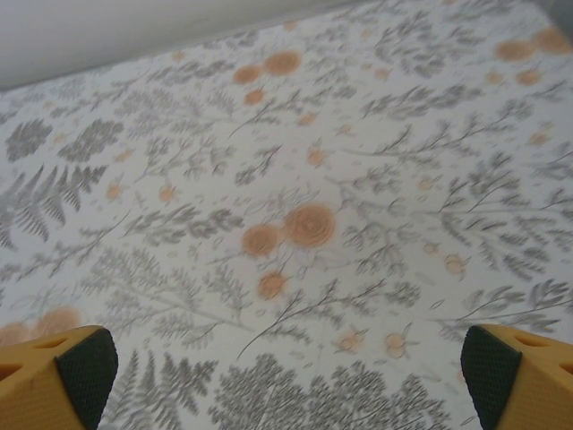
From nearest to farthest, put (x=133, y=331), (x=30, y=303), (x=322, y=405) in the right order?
(x=322, y=405)
(x=133, y=331)
(x=30, y=303)

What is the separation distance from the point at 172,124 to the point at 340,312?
258 mm

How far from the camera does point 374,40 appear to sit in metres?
0.37

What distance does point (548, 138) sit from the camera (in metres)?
0.28

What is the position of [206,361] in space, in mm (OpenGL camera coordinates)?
(-56, -101, -242)

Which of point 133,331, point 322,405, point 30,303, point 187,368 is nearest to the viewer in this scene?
point 322,405

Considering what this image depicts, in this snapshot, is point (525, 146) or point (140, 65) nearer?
point (525, 146)

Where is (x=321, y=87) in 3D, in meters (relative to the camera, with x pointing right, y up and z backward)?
(0.034, 0.127, -0.353)

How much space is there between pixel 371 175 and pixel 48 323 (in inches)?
11.28

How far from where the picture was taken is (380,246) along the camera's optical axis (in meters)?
0.26

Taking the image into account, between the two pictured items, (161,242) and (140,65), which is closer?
(161,242)

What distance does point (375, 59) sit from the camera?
0.36 m

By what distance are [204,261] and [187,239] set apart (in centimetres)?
2.7

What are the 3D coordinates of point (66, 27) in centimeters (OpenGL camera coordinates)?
(-29.0, 24.5, -45.9)

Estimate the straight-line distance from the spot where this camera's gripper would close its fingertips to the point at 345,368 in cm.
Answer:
14.9

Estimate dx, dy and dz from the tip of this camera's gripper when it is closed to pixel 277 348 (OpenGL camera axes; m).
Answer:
(-0.007, -0.056, -0.144)

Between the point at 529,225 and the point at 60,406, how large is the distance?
280mm

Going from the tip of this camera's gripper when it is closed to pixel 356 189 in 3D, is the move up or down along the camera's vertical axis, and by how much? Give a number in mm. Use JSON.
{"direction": "up", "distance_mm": 54}

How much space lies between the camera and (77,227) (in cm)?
32.3

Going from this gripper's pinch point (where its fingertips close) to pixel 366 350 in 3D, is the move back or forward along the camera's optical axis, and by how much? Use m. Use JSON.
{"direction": "forward", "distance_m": 0.133}

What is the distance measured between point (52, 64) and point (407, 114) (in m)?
0.50

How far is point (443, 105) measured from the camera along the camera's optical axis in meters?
0.31

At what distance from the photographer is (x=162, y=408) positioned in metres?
0.23

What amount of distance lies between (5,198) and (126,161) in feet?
0.44

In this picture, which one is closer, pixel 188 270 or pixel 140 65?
pixel 188 270

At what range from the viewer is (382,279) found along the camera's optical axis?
24.7 cm

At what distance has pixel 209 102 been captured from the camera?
374 mm
